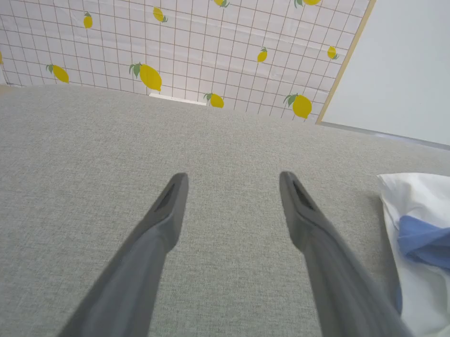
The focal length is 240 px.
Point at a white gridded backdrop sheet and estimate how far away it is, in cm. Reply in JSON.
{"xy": [206, 47], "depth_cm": 81.4}
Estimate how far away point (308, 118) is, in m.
0.953
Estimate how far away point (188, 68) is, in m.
0.860
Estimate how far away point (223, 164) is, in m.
0.288
